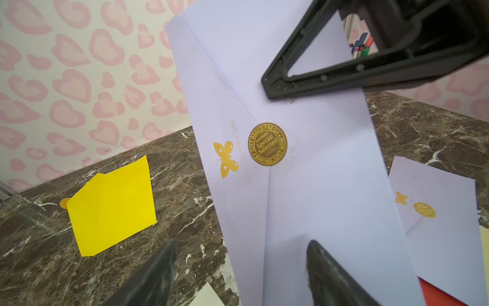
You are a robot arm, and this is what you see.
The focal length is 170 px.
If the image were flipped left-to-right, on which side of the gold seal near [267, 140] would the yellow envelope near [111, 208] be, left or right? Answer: Right
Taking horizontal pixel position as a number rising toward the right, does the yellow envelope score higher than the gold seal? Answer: No
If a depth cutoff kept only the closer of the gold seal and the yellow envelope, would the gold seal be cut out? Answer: No
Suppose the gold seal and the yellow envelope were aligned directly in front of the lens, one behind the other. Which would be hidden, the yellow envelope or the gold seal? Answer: The yellow envelope
